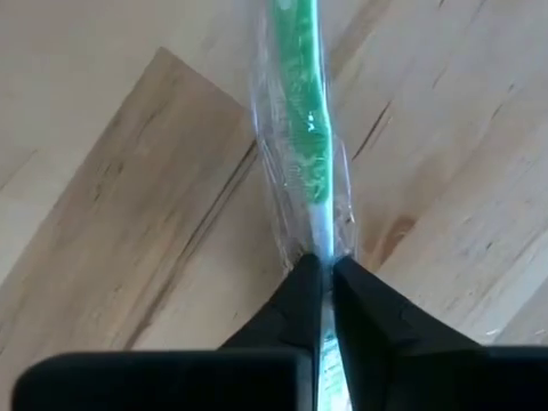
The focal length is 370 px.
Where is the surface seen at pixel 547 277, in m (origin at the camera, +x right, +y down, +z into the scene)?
(0.071, 0.019, 0.090)

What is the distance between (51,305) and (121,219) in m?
0.030

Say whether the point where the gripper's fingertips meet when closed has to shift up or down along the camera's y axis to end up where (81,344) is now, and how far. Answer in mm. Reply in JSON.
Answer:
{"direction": "down", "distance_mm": 18}

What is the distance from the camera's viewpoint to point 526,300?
9.2 cm

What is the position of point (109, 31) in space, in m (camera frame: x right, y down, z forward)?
(-0.035, -0.037, 0.081)

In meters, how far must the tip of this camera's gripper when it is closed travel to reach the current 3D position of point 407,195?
0.033

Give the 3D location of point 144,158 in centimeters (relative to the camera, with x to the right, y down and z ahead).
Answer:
(-3.0, -1.1, 8.7)

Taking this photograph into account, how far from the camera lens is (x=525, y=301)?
9.2 centimetres

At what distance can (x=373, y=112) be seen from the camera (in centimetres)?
8.3

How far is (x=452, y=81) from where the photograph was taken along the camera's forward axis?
0.264 ft

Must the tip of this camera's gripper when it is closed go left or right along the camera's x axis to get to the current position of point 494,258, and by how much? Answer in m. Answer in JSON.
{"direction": "right", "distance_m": 0.039}

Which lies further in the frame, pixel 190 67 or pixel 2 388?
pixel 2 388

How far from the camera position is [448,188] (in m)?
0.086

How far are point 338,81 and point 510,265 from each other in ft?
0.208

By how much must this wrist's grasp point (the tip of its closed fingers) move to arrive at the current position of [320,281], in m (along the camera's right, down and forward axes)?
(-0.006, 0.000, -0.022)

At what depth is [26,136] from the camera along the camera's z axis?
86 mm

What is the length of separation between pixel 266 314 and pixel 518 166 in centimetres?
6.8

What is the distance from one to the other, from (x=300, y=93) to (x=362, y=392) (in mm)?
64

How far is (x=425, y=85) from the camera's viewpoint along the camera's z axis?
0.081 m

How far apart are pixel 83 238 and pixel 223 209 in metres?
0.035

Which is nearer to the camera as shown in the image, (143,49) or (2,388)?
(143,49)

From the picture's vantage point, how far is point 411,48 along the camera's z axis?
0.260ft

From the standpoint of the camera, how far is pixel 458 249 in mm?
89

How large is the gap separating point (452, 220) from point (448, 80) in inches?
1.30

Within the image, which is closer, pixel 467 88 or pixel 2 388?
pixel 467 88
